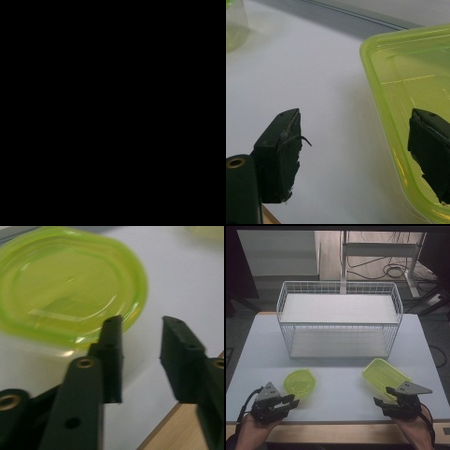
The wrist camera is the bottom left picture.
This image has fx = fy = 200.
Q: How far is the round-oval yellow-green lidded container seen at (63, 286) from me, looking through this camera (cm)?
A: ~15.7 centimetres
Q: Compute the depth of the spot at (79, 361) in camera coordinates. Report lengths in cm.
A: ~7.9 centimetres
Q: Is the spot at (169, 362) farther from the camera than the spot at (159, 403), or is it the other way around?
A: the spot at (159, 403)
